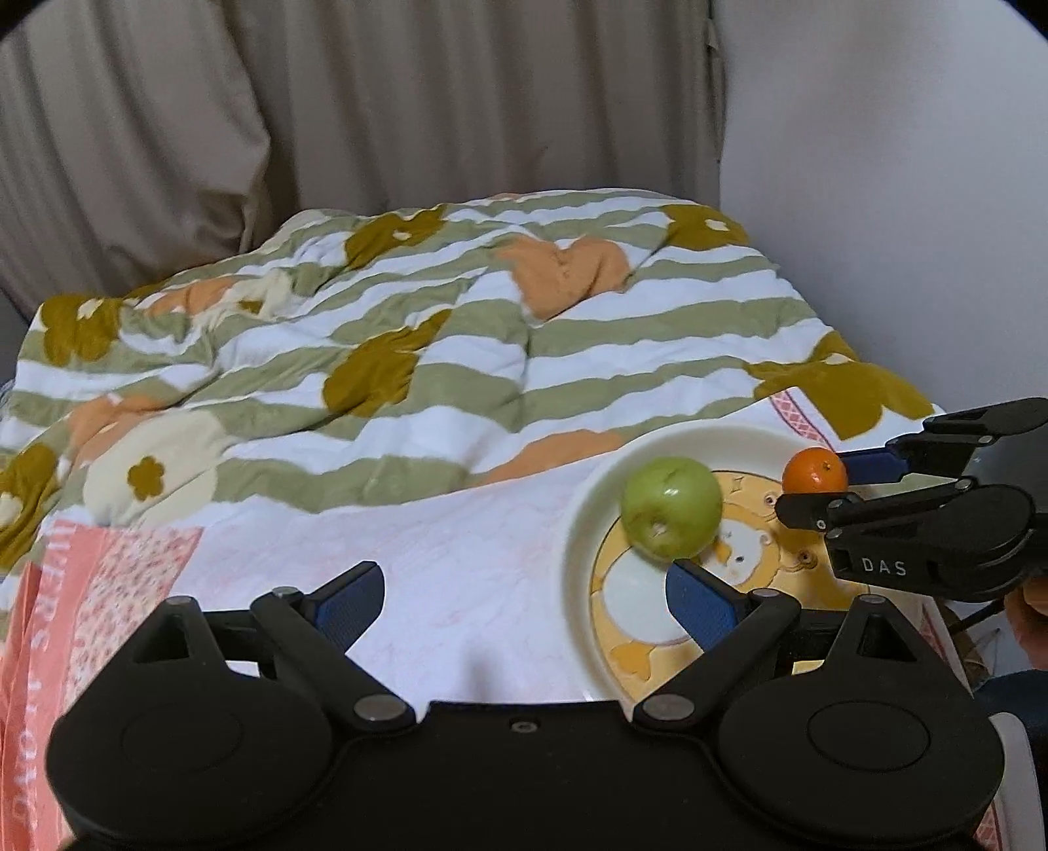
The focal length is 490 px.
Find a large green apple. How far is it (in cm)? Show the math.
Pixel: (671, 506)
Opposite edges: (620, 509), (722, 509)
Apparent size = 722 − 620 = 102 px
Actual size ≈ 5.1 cm
Distance from the camera = focal length × actual size / apparent size = 490 × 5.1 / 102 = 24.5 cm
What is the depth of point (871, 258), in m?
0.665
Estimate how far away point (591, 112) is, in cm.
103.6
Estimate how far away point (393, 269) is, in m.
0.855
